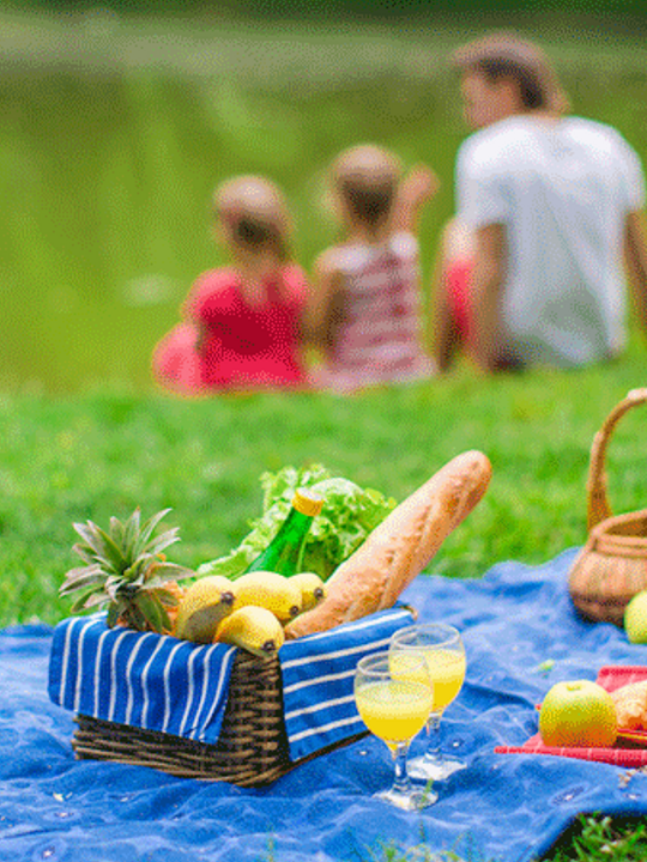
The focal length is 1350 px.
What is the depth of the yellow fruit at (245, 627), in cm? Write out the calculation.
Edge pixels: (221, 620), (283, 642)
Actual span ≈ 14.4 cm
Span in pixels = √((283 - 221)² + (642 - 620)²) = 66 px
Depth = focal length × actual span / span in pixels = 1350 × 14.4 / 66 = 294.5 cm
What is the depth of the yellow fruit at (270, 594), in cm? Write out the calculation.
Edge pixels: (232, 583), (300, 604)
Actual span ≈ 16.4 cm
Span in pixels = √((300 - 232)² + (604 - 583)²) = 71 px
Depth = focal length × actual span / span in pixels = 1350 × 16.4 / 71 = 311.8 cm
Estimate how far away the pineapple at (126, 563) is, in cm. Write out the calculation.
Edge pixels: (66, 573), (194, 573)
Actual span ≈ 29.0 cm
Span in pixels = 194 - 66 = 128 px
Depth = focal length × actual span / span in pixels = 1350 × 29.0 / 128 = 305.9 cm
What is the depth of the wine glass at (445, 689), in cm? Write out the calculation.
Edge pixels: (420, 624), (443, 780)
Actual span ≈ 33.4 cm
Span in pixels = √((443 - 420)² + (780 - 624)²) = 158 px
Depth = focal length × actual span / span in pixels = 1350 × 33.4 / 158 = 285.4 cm
